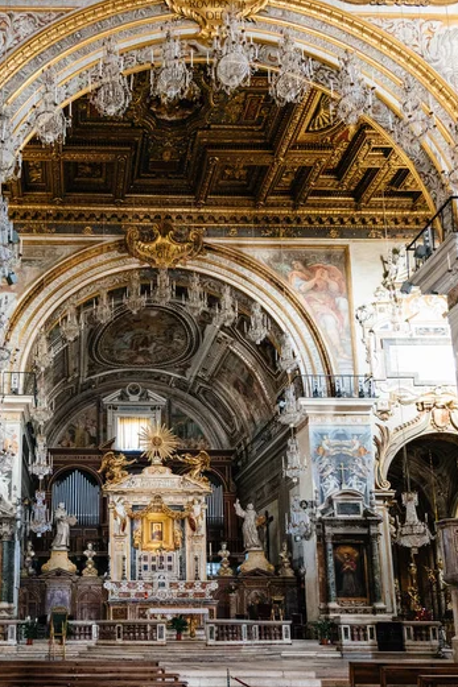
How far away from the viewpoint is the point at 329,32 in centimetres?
1523

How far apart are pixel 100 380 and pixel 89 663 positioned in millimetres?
21374

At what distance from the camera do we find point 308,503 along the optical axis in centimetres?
2154

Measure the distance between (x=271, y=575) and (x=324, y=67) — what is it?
14.0 meters

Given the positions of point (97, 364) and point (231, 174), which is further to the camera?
point (97, 364)

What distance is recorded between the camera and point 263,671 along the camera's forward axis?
1373cm

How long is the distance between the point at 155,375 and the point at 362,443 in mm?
11494

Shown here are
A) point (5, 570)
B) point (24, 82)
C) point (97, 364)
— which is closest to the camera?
point (24, 82)

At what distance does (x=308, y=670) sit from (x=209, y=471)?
685 inches

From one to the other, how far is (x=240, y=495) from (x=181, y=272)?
11227 mm

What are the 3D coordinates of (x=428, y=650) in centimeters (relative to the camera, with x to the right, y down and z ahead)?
(413, 637, 1974)

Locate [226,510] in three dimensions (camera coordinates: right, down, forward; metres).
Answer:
(-0.09, 5.56, 31.57)

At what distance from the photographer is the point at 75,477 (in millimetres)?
31908

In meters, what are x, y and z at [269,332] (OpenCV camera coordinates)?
(0.97, -0.25, 22.46)

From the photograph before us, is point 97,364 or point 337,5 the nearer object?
point 337,5

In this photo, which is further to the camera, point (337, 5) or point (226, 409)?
point (226, 409)

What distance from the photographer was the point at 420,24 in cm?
1532

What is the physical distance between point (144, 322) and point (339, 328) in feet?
24.0

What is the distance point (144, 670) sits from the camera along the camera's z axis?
10.0 meters

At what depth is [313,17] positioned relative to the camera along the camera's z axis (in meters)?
15.2

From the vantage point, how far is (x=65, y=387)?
29.6 m

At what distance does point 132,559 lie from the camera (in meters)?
26.5

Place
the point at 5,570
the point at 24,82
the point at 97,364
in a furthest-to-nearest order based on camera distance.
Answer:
the point at 97,364, the point at 5,570, the point at 24,82
